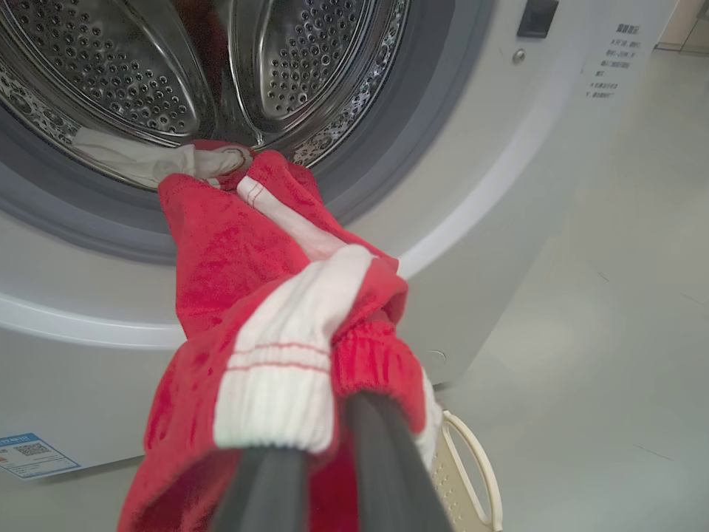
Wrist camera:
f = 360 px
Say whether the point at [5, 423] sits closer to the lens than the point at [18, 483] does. Yes.
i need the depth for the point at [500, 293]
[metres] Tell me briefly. I'd say 0.385 metres.
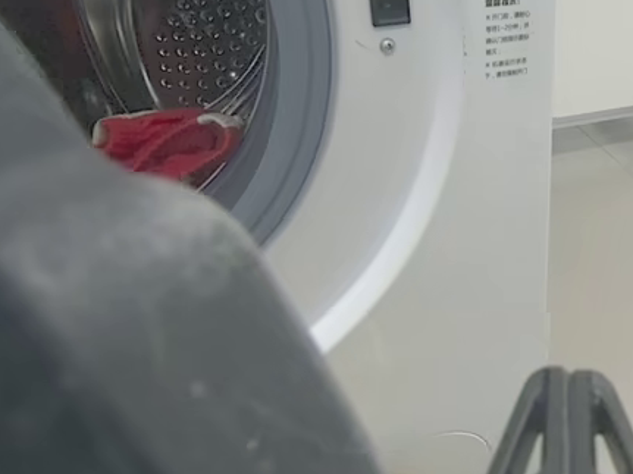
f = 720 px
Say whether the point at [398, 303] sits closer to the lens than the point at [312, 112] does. No.
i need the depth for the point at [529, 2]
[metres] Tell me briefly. I'd say 0.366 metres.
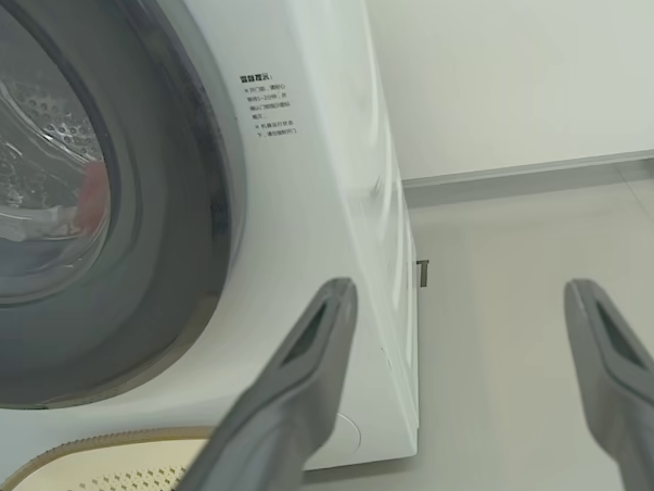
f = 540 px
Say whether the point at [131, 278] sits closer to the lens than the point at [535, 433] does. Yes.
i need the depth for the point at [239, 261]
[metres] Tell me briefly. I'd say 0.445 metres.
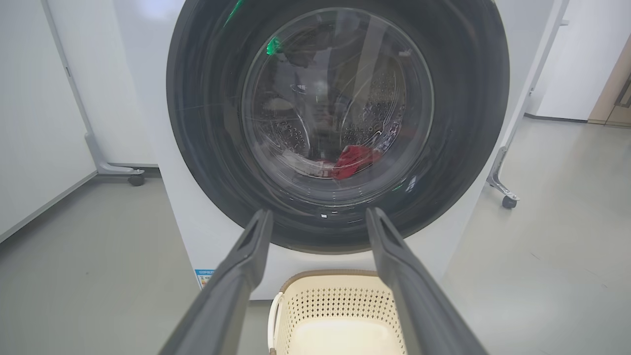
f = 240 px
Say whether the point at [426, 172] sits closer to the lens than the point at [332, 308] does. Yes.
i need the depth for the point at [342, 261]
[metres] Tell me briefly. I'd say 0.490 metres.
